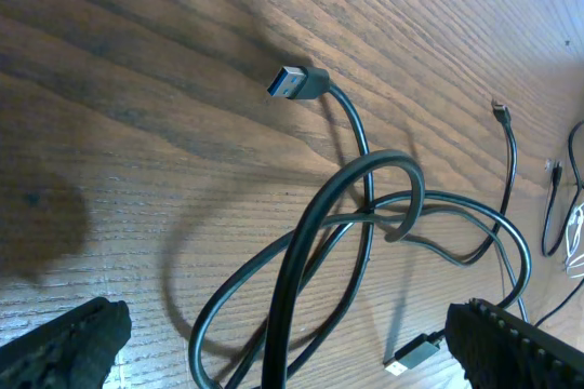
Relative to the silver USB plug at pixel (414, 353), does the blue-tipped USB plug at pixel (297, 82) belong to the foreground or the background of the shot?
The foreground
If a left-to-right scan line sweeps across the photo, does it pass the gripper before or after the silver USB plug at pixel (414, 353)?
Before
Suppose a robot drags the silver USB plug at pixel (414, 353) a little to the right. Relative to the image, is that toward the centre or away from the centre?
Away from the centre
If a sensor reports each object's distance from the lens in meters, which reading would be higher, the silver USB plug at pixel (414, 353) or the blue-tipped USB plug at pixel (297, 82)?
The silver USB plug
